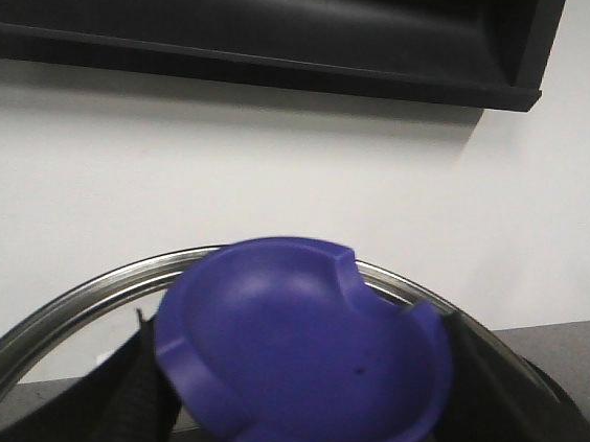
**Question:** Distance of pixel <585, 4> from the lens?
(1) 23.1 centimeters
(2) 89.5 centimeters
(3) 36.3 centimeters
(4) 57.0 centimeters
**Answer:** 4

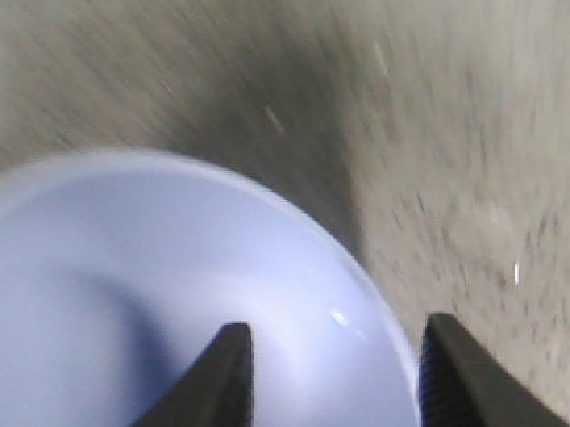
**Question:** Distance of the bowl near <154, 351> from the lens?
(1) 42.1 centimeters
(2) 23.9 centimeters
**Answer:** 2

